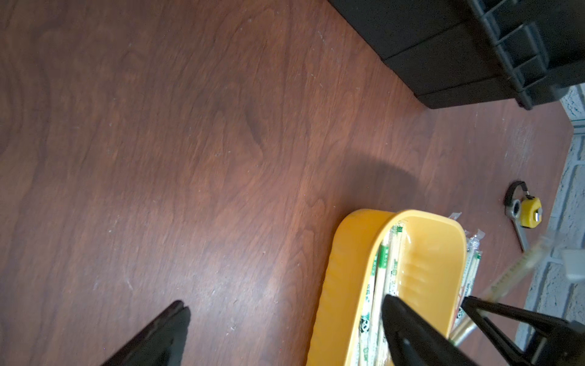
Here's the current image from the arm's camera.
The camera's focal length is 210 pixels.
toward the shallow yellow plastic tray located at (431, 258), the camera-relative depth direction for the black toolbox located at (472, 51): farther
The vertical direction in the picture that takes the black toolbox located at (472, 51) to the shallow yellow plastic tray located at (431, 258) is down.
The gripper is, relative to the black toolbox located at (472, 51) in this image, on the left.
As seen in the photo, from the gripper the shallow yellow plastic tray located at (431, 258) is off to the right.
